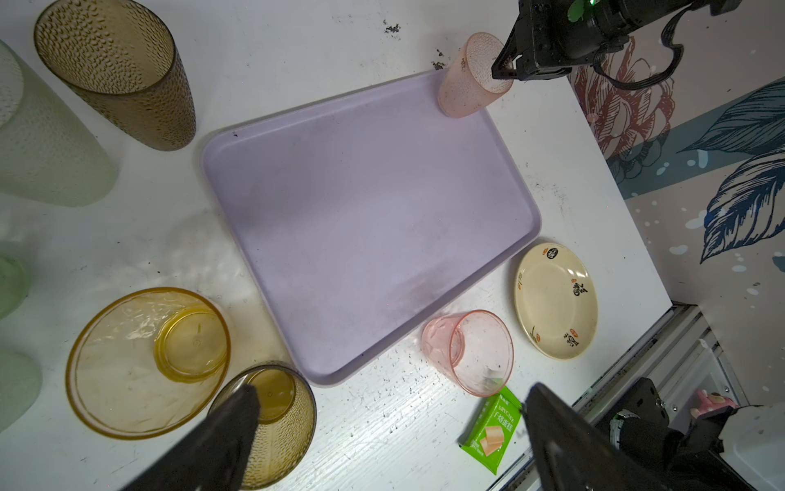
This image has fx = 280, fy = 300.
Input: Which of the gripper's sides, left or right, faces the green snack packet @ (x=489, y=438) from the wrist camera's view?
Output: right
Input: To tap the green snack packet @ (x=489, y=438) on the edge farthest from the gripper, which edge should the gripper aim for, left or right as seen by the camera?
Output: right
